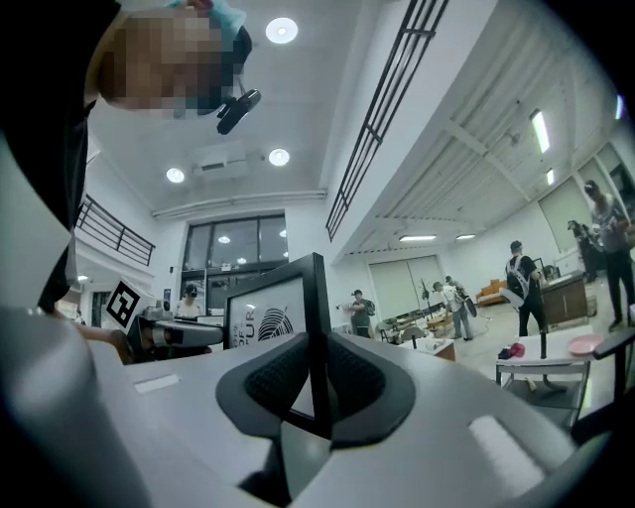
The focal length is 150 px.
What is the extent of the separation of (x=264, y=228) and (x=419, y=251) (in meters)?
5.81

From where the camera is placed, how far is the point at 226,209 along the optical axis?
442.8cm

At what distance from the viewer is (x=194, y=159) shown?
321.8 cm

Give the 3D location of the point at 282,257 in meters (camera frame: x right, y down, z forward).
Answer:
(-1.063, -0.020, 4.551)

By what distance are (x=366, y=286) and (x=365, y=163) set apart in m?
3.28

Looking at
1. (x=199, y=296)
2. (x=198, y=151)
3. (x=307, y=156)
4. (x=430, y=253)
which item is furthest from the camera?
(x=430, y=253)

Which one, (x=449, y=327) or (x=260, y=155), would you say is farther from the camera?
(x=260, y=155)

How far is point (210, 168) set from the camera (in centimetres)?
297.3

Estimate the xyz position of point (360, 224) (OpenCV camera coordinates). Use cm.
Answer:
(72.0, -54.9, 237.4)

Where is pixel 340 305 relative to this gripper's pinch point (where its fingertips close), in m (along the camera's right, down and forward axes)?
(0.656, 1.217, 3.816)

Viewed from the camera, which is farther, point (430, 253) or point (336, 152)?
point (430, 253)

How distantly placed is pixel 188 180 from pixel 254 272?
154.14 inches

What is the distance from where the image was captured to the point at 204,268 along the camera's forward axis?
3.99m

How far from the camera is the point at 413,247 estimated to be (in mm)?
5078

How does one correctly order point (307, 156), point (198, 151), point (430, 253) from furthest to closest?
point (430, 253) → point (307, 156) → point (198, 151)

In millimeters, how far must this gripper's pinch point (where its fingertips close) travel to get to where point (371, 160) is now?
2570

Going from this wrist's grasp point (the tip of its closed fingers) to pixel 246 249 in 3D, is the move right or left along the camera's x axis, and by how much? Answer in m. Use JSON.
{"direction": "left", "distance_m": 2.219}

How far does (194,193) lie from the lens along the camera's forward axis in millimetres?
4252

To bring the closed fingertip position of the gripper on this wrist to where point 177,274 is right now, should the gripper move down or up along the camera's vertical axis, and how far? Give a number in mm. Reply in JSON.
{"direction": "down", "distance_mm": 433}

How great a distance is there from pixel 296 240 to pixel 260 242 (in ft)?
3.93

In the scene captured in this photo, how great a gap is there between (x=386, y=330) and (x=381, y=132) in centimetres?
438.4

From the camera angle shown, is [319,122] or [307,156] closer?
[319,122]

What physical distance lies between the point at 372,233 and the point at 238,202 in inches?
164.30

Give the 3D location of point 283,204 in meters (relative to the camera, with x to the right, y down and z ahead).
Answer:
(-1.135, -1.806, 4.854)

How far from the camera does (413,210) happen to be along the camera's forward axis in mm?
2595

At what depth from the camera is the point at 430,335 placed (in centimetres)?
303.5

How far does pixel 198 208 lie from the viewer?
160.65 inches
